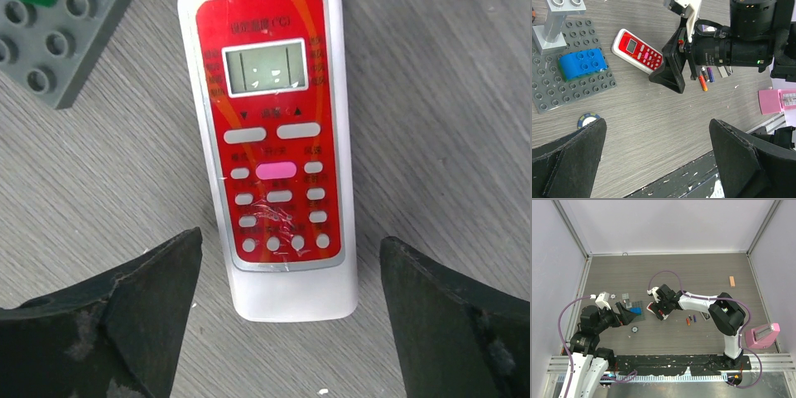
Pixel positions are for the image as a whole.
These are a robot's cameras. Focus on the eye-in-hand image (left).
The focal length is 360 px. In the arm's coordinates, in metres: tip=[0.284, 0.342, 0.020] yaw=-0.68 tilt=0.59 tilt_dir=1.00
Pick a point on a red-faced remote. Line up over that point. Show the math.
Red-faced remote: pixel (274, 158)
Spot straight below the gripper: (288, 240)
Offset right in the picture ≈ -0.004 m
Offset up in the picture ≈ 0.037 m
Picture right, in the arm's axes = (cos(yaw), sin(yaw)) = (cos(-0.68), sin(-0.68)) = (0.778, -0.629)
Picture up, in the arm's axes = (-sin(yaw), cos(yaw)) = (0.629, 0.778)
Move = offset right · picture right + offset up · picture up = -0.004 · (0.778, -0.629) + 0.037 · (0.629, 0.778) = (0.020, 0.031) m
Goal = tip + move = (0.284, 0.342) + (0.020, 0.031) = (0.304, 0.373) m
Length of the move = √(0.020² + 0.031²) = 0.037 m
Lined up to begin with (within 0.02 m)? 0.037 ≥ 0.02, so no
